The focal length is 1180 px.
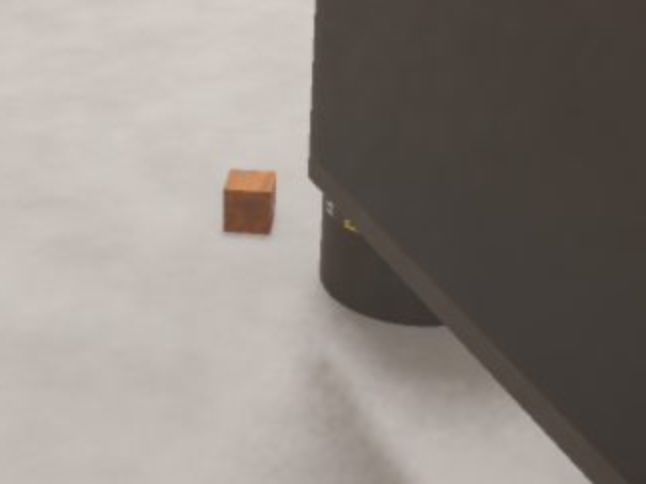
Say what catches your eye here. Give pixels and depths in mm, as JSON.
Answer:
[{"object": "cube", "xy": [249, 201], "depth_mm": 586}]

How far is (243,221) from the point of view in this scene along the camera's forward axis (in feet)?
1.942

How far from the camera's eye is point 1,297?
531mm

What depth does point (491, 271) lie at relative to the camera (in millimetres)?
352

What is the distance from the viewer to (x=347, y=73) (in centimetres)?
42.6
